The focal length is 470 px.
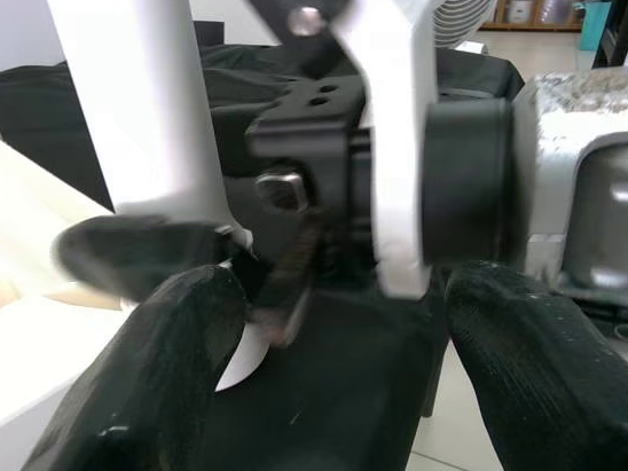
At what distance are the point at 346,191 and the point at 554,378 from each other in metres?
0.061

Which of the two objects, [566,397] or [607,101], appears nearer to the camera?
[566,397]

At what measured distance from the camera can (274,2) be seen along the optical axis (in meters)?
0.097

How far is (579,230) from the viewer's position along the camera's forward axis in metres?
0.094

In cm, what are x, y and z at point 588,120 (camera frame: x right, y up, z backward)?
(5.3, 2.2, -9.1)

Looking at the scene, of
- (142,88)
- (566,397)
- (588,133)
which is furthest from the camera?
(142,88)

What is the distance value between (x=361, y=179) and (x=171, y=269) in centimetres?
4.8

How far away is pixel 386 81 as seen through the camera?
0.318 ft

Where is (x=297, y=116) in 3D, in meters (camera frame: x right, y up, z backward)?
(-0.004, 0.028, -0.111)

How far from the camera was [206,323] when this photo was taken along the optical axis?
79 mm

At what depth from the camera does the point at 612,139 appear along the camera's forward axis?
8.9 centimetres

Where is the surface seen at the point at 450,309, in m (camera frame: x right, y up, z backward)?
(0.030, -0.016, -0.101)

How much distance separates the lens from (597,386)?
0.189ft

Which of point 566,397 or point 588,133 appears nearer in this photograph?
point 566,397

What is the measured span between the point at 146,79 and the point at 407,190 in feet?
0.277

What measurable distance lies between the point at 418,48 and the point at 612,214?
0.165ft

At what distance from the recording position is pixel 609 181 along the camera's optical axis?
90mm

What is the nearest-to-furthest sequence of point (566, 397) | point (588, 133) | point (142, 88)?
point (566, 397) < point (588, 133) < point (142, 88)

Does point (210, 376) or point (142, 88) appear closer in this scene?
point (210, 376)

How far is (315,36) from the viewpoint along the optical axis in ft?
0.333

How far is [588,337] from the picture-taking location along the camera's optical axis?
0.064 meters

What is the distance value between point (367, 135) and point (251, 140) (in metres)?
0.031
